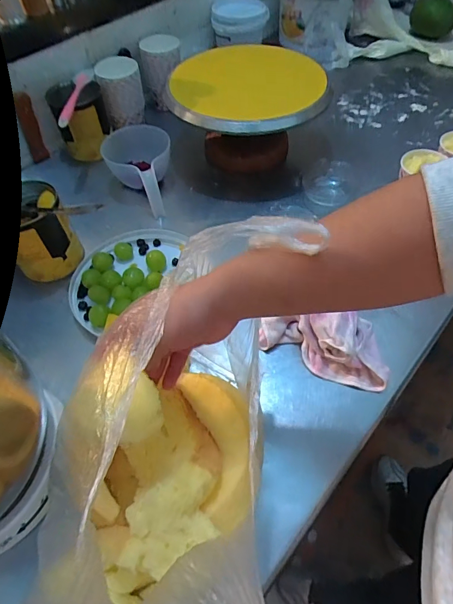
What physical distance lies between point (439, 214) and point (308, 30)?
977 millimetres

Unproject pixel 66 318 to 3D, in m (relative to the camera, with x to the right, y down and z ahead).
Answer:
(-0.228, 0.024, 0.541)

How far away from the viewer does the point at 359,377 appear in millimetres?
468

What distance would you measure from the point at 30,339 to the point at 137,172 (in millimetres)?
312

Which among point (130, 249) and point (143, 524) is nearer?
point (143, 524)

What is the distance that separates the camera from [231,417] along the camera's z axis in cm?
40.0

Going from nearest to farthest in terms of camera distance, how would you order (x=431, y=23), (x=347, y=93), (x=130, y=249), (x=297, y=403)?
(x=297, y=403) → (x=130, y=249) → (x=347, y=93) → (x=431, y=23)

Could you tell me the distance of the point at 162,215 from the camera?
65.7cm

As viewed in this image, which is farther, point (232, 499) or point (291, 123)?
point (291, 123)

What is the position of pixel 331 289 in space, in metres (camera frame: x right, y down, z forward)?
(0.076, -0.009, 0.275)

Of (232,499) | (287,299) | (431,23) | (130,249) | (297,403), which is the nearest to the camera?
(287,299)

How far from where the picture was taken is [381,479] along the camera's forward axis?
107.0 cm

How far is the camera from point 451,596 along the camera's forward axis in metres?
0.32

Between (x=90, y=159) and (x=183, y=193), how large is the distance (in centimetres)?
21.3

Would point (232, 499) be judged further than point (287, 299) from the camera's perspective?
Yes

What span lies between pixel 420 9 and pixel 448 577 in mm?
1236

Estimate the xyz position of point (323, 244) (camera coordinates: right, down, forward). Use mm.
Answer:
(64, -38, 251)

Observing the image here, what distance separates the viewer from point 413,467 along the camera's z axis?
42.59 inches

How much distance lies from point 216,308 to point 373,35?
110.8 cm

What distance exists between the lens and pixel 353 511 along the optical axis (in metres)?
1.04

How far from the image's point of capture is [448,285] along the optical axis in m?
0.25

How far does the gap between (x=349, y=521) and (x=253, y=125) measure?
3.344 feet

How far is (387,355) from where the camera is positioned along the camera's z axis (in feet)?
1.58
